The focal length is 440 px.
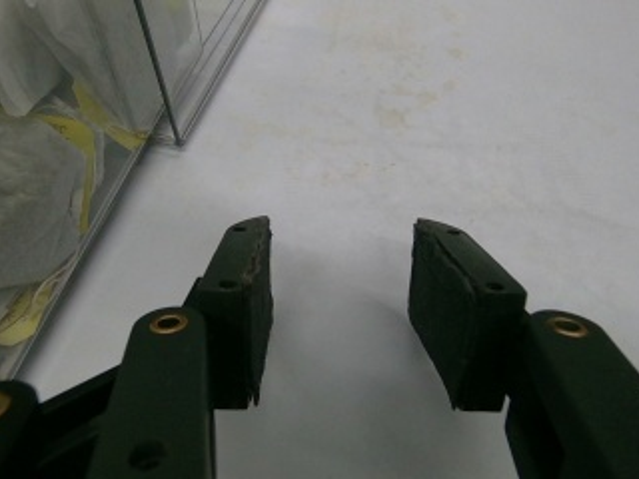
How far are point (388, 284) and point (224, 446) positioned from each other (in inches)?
2.29

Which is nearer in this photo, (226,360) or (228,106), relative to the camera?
(226,360)

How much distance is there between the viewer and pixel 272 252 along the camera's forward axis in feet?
0.414

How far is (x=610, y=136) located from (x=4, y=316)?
0.193 meters

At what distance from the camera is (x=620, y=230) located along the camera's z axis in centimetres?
13.4

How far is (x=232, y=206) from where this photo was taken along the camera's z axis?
133mm

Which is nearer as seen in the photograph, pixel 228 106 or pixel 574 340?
pixel 574 340

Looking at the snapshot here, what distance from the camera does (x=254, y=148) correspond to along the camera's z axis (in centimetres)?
14.6

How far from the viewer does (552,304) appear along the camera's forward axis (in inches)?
4.71

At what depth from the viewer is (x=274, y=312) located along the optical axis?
117mm

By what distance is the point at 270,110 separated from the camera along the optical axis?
0.513 feet

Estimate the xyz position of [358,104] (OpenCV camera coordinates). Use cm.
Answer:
(1.4, -5.0, 16.0)

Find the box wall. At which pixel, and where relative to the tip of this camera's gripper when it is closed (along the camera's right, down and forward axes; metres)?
(158, 76), offset (-0.049, -0.051, 0.004)

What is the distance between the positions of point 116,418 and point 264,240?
47mm

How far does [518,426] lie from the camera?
67 mm

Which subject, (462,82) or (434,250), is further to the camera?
(462,82)

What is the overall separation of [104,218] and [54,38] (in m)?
0.051

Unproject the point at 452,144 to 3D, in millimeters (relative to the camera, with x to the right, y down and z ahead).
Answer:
(46, -33, 151)
